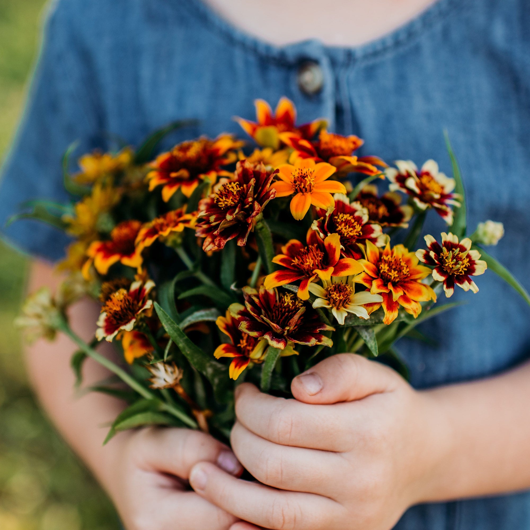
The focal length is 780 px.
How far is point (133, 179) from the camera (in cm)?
33.7
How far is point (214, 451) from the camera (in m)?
0.315
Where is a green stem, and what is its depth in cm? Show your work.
Pixel: (122, 373)
Edge pixels: (57, 326), (196, 427)
Size in pixels = √((196 − 57)² + (427 − 326)²) = 172 px
Real size ≈ 6.9 cm
Distance from the camera = focal length × real size ÷ size in pixels = 780 × 6.9 ÷ 172 = 31.3 cm
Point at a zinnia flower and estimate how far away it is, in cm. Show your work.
Pixel: (334, 152)
Edge pixels: (279, 137), (387, 166)
Size in pixels = √((387 − 279)² + (166 − 137)²) = 112 px
Real size ≈ 4.1 cm
Distance from the camera = focal length × real size ÷ size in pixels = 780 × 4.1 ÷ 112 = 28.6 cm
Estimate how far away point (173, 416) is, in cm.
32.1
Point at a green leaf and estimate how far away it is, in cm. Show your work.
Pixel: (459, 190)
Edge pixels: (445, 130), (461, 237)
Size in pixels = √((461 − 445)² + (237 − 130)²) = 108 px
Real size ≈ 4.1 cm
Distance from the camera = focal length × real size ÷ size in pixels = 780 × 4.1 ÷ 108 = 29.6 cm
